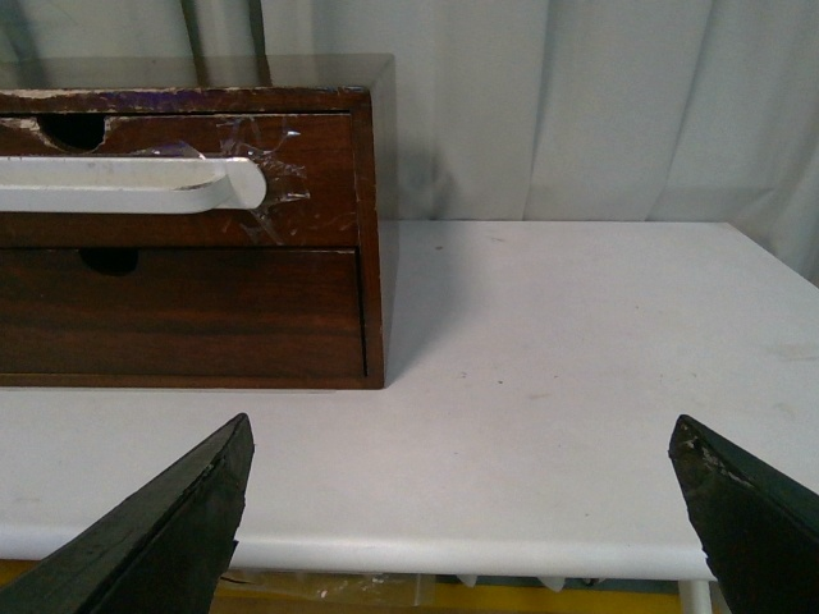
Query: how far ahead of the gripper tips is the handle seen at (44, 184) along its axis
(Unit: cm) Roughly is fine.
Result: About 22 centimeters.
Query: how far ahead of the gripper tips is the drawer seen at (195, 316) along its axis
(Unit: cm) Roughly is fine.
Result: About 23 centimeters.
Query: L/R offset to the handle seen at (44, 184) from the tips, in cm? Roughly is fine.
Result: 22 centimeters to the left.
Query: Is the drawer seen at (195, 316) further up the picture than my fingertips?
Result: Yes.
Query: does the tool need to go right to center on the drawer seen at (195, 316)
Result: No.
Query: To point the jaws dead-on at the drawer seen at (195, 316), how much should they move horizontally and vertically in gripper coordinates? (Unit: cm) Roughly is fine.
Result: 16 centimeters to the left / 11 centimeters down.
